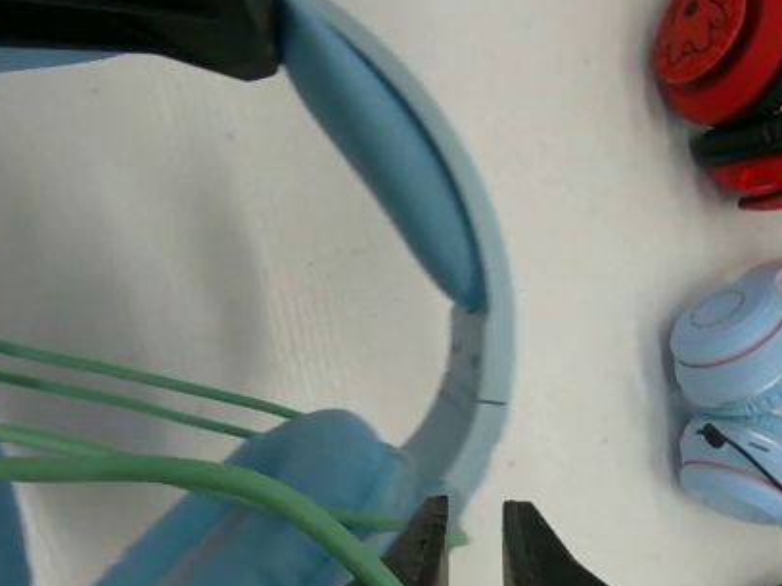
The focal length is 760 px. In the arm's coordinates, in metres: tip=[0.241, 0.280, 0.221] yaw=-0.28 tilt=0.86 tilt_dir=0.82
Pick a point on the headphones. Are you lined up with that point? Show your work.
Headphones: at (748, 27)
Going straight down, the gripper lands at: (379, 461)
Gap right in the picture ≈ 0.238 m
Gap up in the picture ≈ 0.181 m
Picture right, in the arm's axes = (cos(yaw), sin(yaw)) = (cos(-0.28), sin(-0.28)) = (0.961, -0.276)
Picture up, in the arm's axes = (-sin(yaw), cos(yaw)) = (0.276, 0.961)
Move = gap right × picture right + gap up × picture up = 0.238 × (0.961, -0.276) + 0.181 × (0.276, 0.961) = (0.279, 0.108) m
Target = tip + move = (0.241, 0.280) + (0.279, 0.108) = (0.520, 0.388) m
Length of the move = √(0.279² + 0.108²) = 0.299 m
Lined up (within 0.02 m)? 0.299 ≥ 0.02, so no
